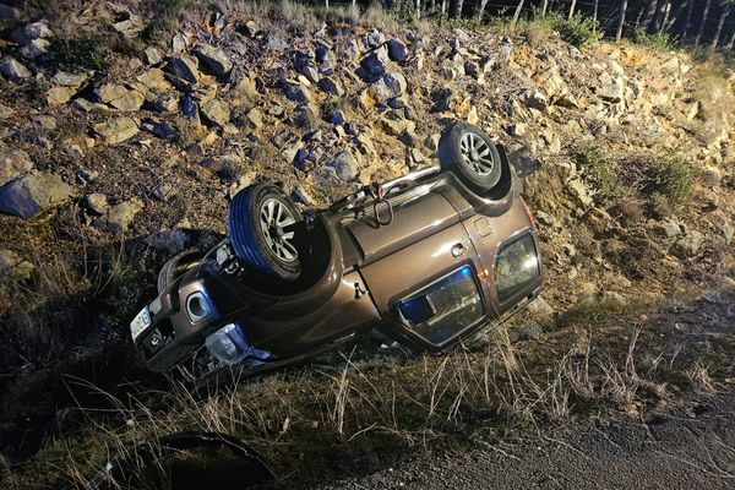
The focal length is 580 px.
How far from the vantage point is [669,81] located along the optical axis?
11594mm

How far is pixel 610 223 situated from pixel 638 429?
493 centimetres

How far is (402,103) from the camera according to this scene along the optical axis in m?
8.87

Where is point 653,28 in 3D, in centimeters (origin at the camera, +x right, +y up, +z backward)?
(616, 466, -1256)

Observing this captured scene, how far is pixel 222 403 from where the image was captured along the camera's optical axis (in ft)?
15.7

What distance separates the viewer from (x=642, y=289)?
308 inches

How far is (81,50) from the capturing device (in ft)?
25.2

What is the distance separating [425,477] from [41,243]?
16.1ft

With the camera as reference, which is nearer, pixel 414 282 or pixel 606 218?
pixel 414 282

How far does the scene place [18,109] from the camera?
281 inches

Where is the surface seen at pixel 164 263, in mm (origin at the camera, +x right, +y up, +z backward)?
(-2070, -194, -5953)

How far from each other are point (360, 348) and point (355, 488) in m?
1.61

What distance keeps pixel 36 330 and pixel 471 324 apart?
13.9 ft

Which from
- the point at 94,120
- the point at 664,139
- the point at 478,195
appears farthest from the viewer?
the point at 664,139

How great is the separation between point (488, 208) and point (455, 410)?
2.10 meters

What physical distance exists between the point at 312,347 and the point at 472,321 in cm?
155

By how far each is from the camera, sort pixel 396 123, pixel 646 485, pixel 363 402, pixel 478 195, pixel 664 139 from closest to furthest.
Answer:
pixel 646 485
pixel 363 402
pixel 478 195
pixel 396 123
pixel 664 139

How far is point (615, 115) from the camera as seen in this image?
34.5 ft

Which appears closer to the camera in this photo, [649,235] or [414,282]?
[414,282]

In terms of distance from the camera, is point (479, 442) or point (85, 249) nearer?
point (479, 442)

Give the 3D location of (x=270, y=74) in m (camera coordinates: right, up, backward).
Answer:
(-1.43, 2.52, -8.59)

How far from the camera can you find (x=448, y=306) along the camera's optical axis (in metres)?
5.29

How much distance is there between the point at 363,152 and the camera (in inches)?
320
